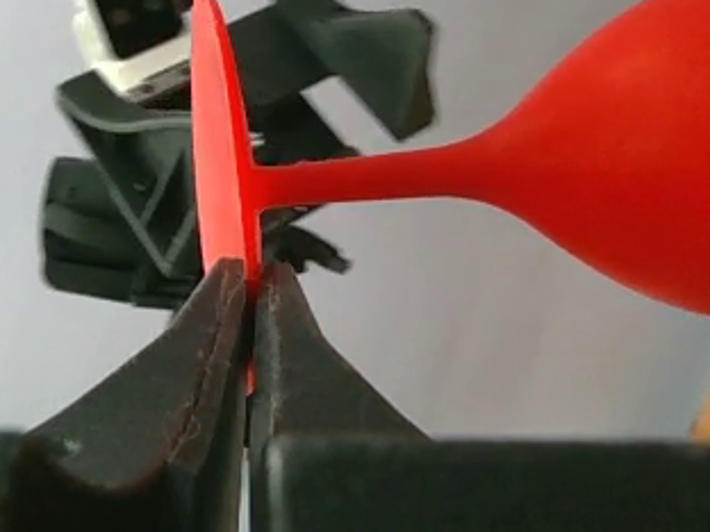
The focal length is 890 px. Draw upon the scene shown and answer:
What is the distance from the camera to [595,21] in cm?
79.9

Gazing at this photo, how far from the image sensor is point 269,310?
11.7 cm

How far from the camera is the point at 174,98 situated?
0.396 metres

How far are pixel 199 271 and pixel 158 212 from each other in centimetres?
2.9

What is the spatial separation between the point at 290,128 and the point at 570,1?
48.0 centimetres

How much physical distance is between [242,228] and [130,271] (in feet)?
1.036

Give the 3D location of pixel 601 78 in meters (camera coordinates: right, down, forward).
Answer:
(0.047, -0.036, 0.169)

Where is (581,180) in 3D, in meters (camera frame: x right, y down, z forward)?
(0.042, -0.016, 0.166)

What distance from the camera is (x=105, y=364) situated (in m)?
0.795

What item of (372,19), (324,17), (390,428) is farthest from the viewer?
(324,17)

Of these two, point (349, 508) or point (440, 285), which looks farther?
point (440, 285)

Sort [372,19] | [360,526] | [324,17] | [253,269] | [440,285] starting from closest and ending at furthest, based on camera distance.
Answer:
[360,526], [253,269], [372,19], [324,17], [440,285]

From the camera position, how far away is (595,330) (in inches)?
34.07

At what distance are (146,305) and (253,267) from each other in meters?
0.331

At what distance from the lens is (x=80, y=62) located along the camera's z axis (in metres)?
0.738

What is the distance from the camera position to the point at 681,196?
15.8 cm

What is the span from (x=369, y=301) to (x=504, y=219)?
145 mm

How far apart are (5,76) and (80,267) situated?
1.200 feet

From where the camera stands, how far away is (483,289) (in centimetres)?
84.3

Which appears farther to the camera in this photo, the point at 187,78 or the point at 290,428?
the point at 187,78

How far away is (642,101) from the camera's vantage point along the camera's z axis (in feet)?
0.533

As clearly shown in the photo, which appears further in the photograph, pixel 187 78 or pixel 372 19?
pixel 187 78

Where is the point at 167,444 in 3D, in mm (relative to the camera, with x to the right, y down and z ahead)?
(-16, 15, 75)
